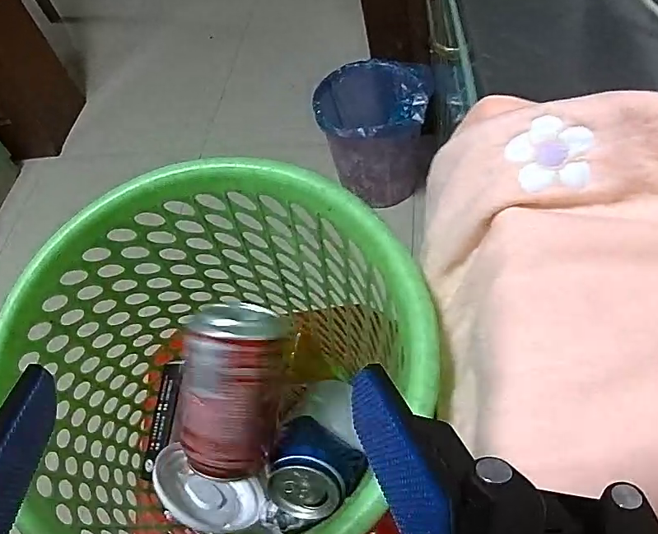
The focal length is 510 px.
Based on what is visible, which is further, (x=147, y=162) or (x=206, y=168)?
(x=147, y=162)

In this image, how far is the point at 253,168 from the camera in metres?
0.311

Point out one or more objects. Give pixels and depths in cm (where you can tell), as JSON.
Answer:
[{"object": "blue-lined bin", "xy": [375, 125]}, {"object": "green mesh basket", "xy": [202, 177]}, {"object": "blue can", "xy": [308, 479], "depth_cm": 33.2}, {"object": "red cola can", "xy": [231, 398], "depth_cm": 30.6}]

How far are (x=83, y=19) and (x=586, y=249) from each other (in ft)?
8.215

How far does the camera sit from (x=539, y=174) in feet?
0.730

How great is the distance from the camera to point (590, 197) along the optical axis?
217 millimetres

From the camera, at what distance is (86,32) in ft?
6.316

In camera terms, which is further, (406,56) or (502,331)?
(406,56)

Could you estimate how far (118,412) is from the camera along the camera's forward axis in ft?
1.221

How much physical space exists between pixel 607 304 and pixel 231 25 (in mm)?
1833

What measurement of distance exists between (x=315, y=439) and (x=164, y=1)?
2165 millimetres

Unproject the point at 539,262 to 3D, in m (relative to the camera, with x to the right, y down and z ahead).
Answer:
(0.094, -0.001, 0.210)

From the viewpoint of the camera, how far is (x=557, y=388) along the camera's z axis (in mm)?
182

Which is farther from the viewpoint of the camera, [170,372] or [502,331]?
[170,372]

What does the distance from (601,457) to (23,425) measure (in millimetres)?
188

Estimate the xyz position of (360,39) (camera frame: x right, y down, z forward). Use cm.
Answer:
(13.1, -72.6, 153.3)

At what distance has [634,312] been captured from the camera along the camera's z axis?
0.620 ft

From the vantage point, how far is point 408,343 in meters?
0.243
